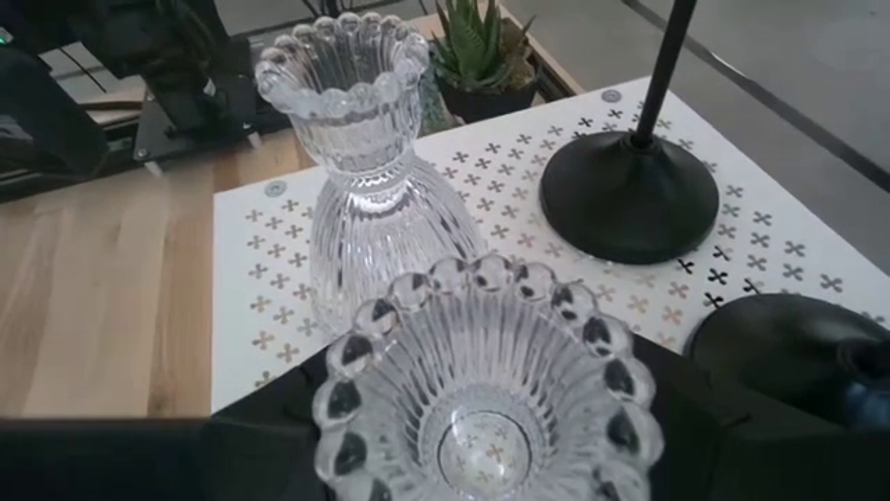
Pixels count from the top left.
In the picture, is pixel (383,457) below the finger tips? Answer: Yep
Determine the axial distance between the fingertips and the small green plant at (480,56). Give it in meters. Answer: Around 0.322 m
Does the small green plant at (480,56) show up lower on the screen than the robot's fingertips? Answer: Nope
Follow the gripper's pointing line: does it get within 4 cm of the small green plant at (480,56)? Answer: Nope
